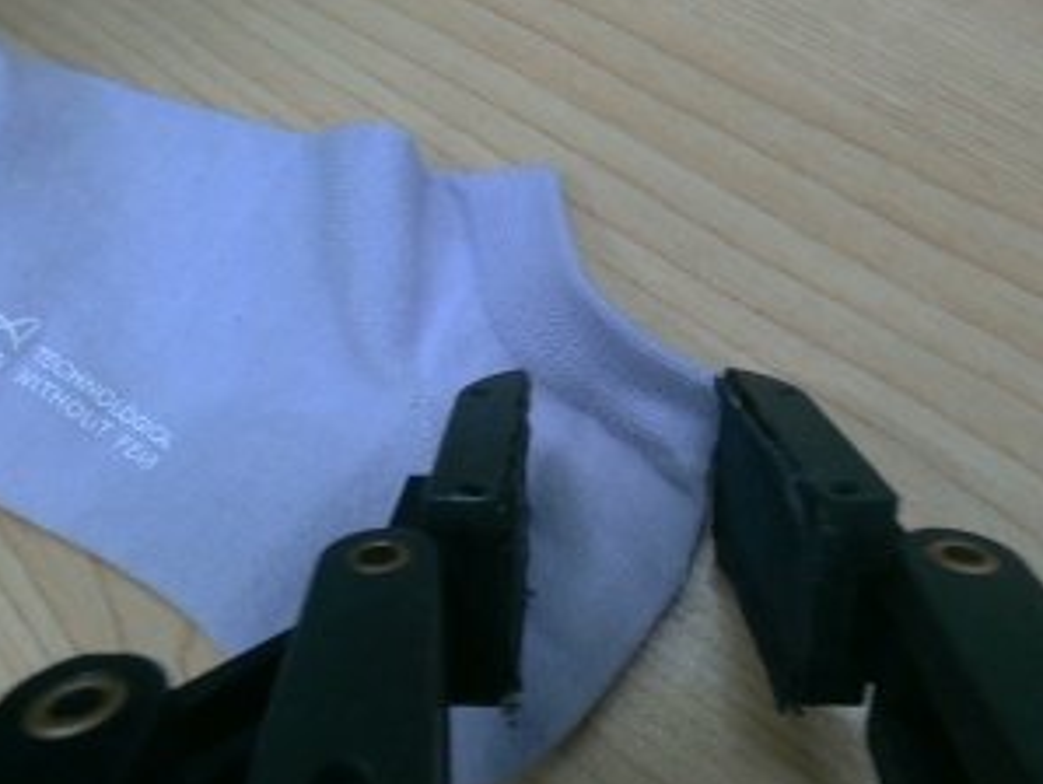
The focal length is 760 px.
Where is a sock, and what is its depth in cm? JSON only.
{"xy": [173, 306], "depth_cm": 13.1}
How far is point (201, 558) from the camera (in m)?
0.109
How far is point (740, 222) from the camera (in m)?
0.131
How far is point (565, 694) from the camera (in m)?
0.087
